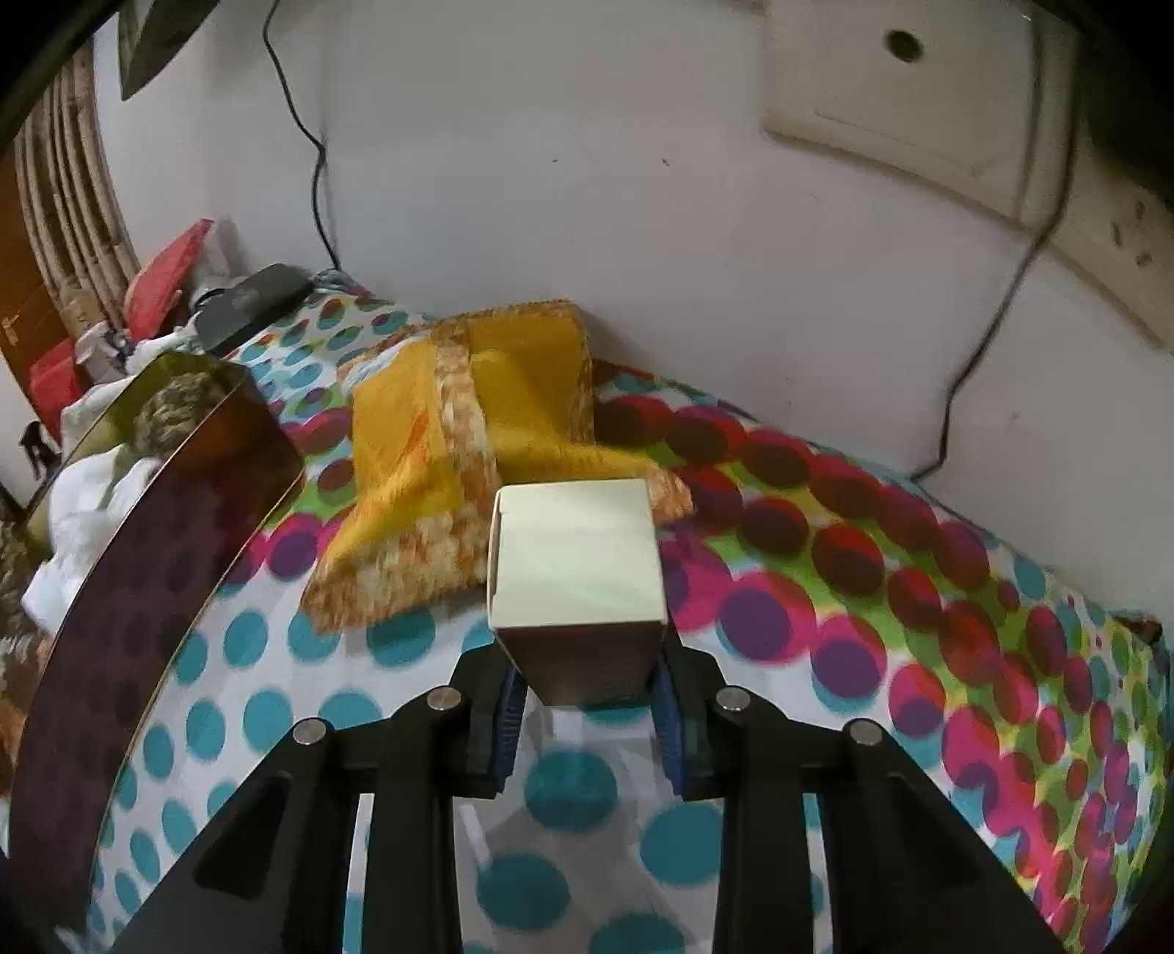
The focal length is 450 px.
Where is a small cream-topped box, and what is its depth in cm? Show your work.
Position in the image: (577, 580)
Edges: (487, 599), (664, 589)
Span in pixels = √((664 - 487)² + (599 - 589)²) = 177 px
Real span ≈ 2.9 cm
Distance = focal length · real span / span in pixels = 450 · 2.9 / 177 = 7.4 cm
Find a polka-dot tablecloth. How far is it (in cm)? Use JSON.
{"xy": [844, 588], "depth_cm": 13.2}
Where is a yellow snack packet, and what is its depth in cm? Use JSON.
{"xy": [478, 448], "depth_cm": 11.1}
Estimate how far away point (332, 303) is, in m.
0.270
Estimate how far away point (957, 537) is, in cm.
13.9
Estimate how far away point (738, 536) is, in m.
0.148
